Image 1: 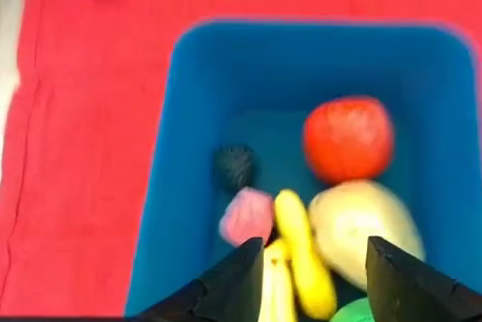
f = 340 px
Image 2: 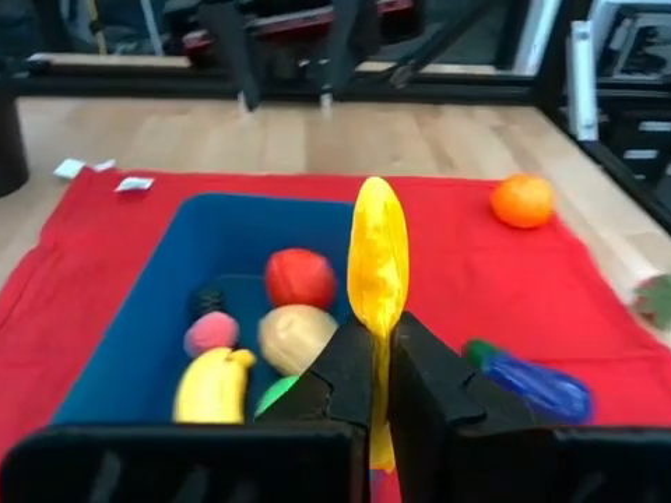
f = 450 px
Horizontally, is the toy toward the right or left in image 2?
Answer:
Left.
